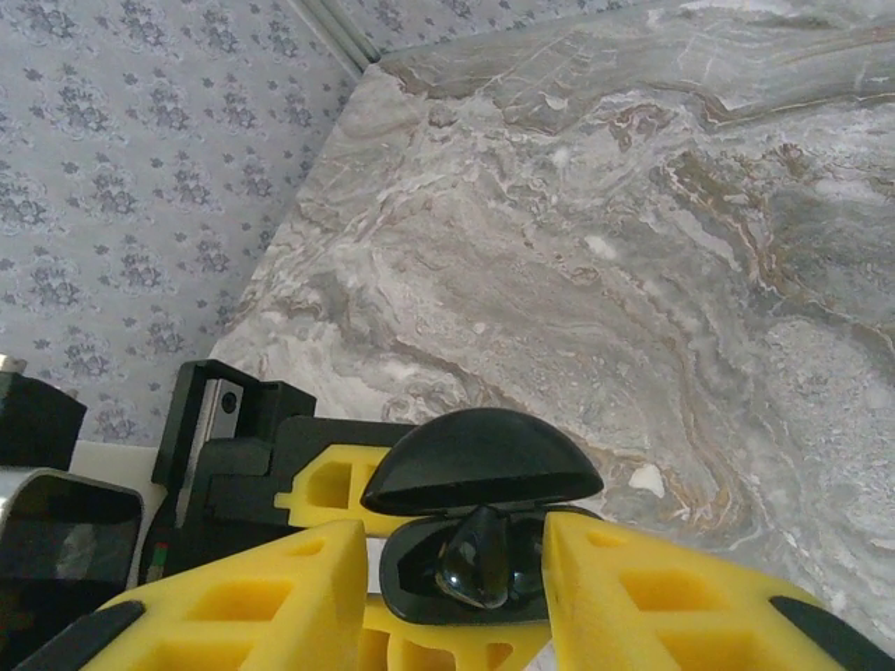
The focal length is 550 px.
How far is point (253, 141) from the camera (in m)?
0.70
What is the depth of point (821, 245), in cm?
33.4
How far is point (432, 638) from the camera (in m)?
0.11
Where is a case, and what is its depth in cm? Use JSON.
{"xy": [421, 594], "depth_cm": 10.8}
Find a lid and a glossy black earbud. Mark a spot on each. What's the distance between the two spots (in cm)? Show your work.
Lid: at (483, 459), depth ≈ 9.9 cm
Glossy black earbud: at (476, 561), depth ≈ 9.2 cm
Offset across the image ≈ 1.6 cm
Depth offset = 9.9 - 9.2 = 0.7 cm
Distance = sqrt(offset across the image^2 + depth offset^2) = sqrt(1.6^2 + 0.7^2) = 1.7 cm
